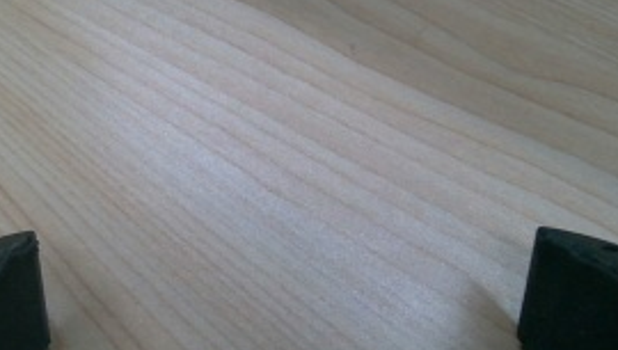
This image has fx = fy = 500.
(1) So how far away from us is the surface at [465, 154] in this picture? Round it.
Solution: about 5 in
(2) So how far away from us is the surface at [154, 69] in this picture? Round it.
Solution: about 5 in
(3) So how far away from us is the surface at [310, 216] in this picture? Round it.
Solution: about 4 in
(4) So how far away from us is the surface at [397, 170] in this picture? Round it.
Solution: about 5 in
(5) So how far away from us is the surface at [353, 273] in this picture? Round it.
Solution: about 4 in
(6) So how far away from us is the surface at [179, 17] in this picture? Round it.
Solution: about 5 in
